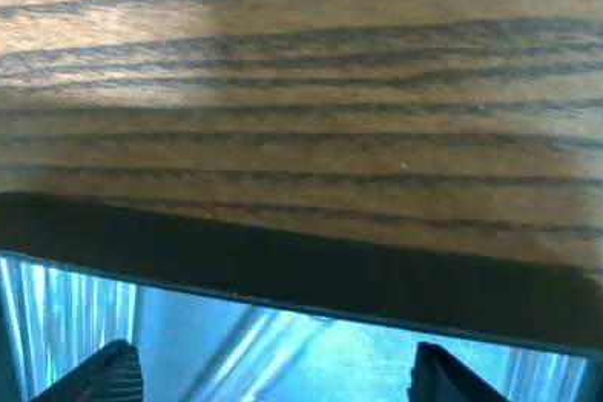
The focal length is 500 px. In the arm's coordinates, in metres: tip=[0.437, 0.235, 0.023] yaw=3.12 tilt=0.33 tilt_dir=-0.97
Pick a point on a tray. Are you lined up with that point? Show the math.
Tray: at (246, 269)
Going straight down, the gripper lands at: (314, 286)
Offset right in the image ≈ -0.006 m
Offset up in the image ≈ 0.020 m
Image right, in the arm's axes = (cos(yaw), sin(yaw)) = (cos(3.12), sin(3.12)) = (-1.000, 0.022)
Image up, in the arm's axes = (-sin(yaw), cos(yaw)) = (-0.022, -1.000)
Move = offset right × image right + offset up × image up = -0.006 × (-1.000, 0.022) + 0.020 × (-0.022, -1.000) = (0.006, -0.020) m
Target = tip + move = (0.437, 0.235) + (0.006, -0.020) = (0.443, 0.215) m
Length of the move = √(0.006² + (-0.020)²) = 0.021 m
Lined up (within 0.02 m)? 0.021 ≥ 0.02, so no
